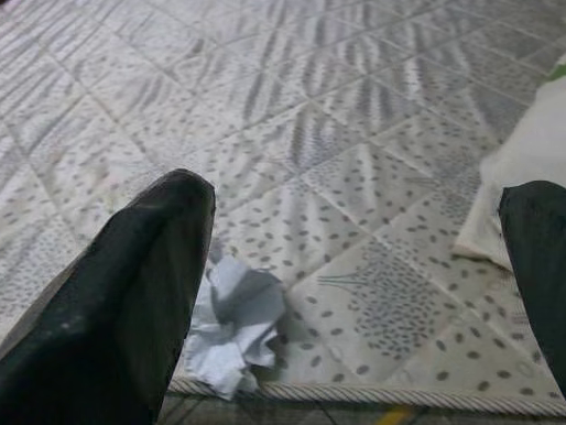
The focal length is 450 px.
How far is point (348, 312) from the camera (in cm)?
33.0
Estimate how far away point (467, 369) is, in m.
0.300
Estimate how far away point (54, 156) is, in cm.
46.4
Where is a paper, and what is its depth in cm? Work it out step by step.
Pixel: (233, 324)
Edges: (219, 395), (251, 267)
Apparent size = √((251 - 219)² + (395 - 267)²) = 132 px
True size ≈ 8.0 cm
Depth = focal length × true size / apparent size = 450 × 8.0 / 132 = 27.3 cm
